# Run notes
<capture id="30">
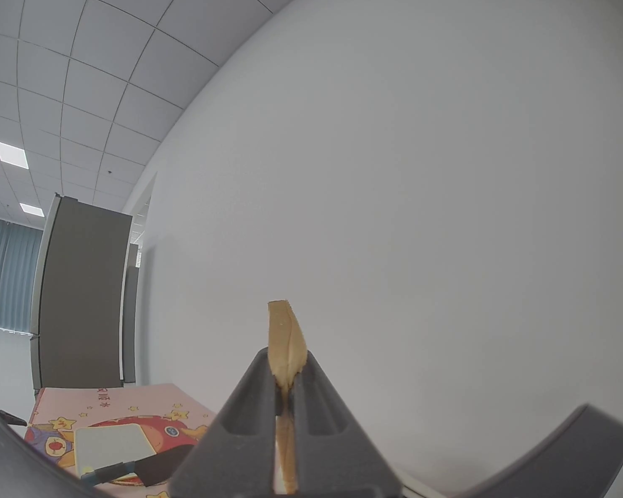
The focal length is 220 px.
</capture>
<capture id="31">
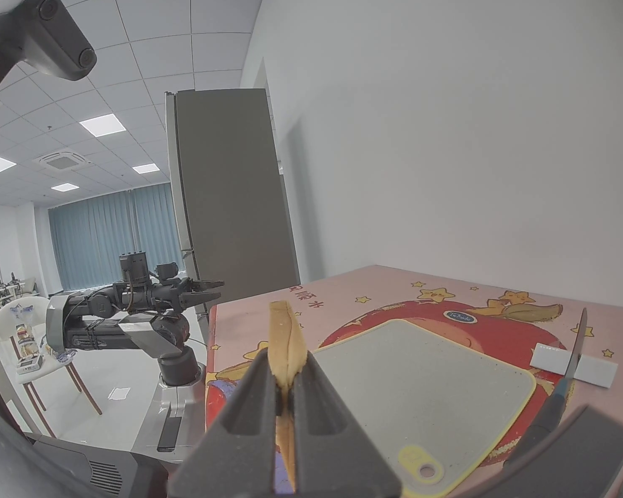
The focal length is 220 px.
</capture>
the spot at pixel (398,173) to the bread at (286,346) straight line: 66.5 centimeters
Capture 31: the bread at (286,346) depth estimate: 8.1 centimeters
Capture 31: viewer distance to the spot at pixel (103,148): 250.6 centimeters
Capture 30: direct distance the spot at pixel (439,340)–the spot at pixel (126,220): 157.3 centimeters
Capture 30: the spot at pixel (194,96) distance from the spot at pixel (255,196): 173.0 centimeters
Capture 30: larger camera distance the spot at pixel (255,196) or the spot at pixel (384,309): the spot at pixel (255,196)
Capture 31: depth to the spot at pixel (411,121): 52.7 centimeters
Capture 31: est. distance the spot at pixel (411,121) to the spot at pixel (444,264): 39.9 centimeters
